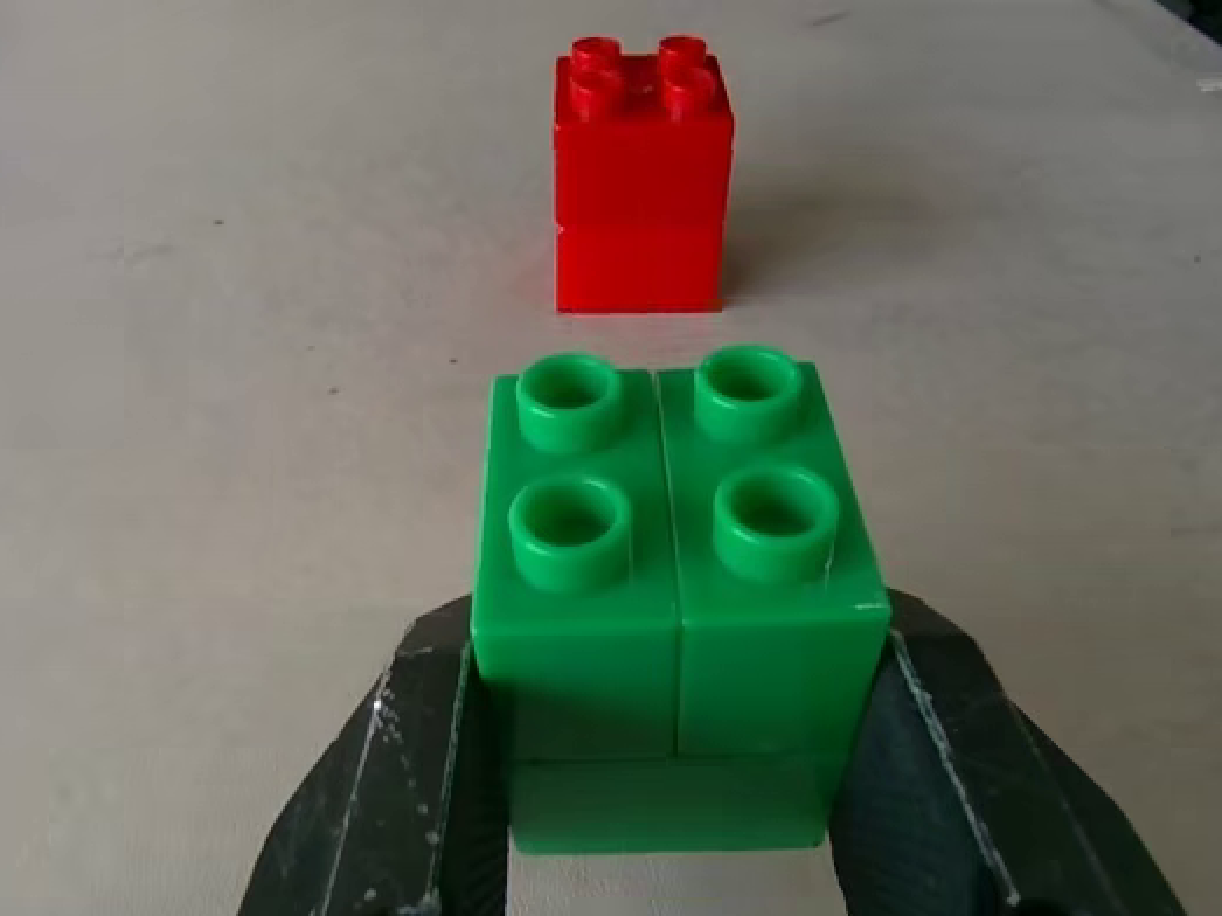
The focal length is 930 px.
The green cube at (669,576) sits seven centimetres from the camera.
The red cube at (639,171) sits seventeen centimetres from the camera.
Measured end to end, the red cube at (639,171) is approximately five centimetres.
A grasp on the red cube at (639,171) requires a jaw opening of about three centimetres.
